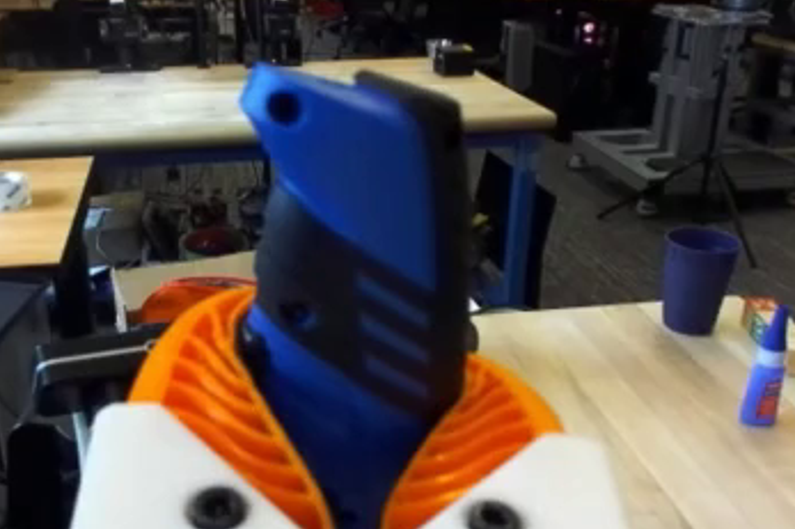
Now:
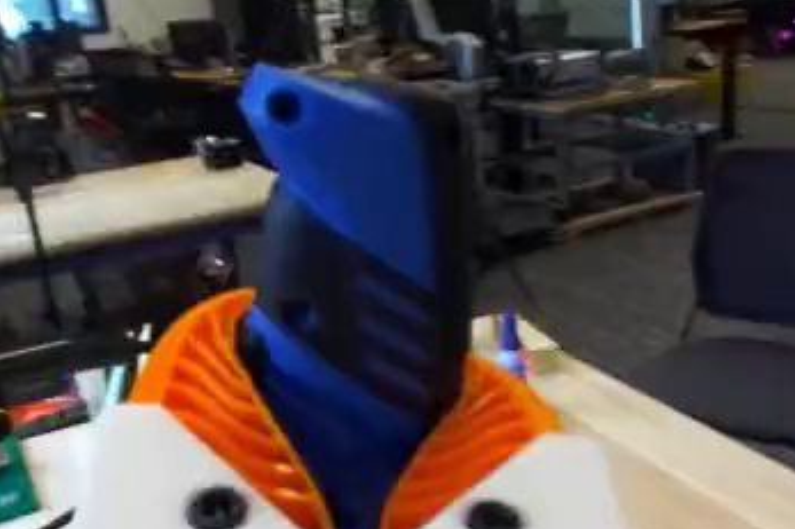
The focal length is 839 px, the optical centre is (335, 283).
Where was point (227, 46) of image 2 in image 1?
out of view
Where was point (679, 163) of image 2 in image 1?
out of view
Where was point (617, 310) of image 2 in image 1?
out of view
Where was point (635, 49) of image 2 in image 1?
out of view
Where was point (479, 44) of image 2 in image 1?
out of view
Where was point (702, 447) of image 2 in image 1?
out of view
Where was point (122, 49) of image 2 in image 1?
out of view
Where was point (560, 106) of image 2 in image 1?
out of view
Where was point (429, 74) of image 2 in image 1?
out of view
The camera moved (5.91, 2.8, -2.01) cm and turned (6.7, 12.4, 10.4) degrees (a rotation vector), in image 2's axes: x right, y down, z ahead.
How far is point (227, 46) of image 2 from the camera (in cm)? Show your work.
Match in image 1: out of view, so can't triangulate
Depth by eye ≈ 606.7 cm
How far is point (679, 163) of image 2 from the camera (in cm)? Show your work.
Match in image 1: out of view, so can't triangulate
Depth by eye ≈ 469.5 cm
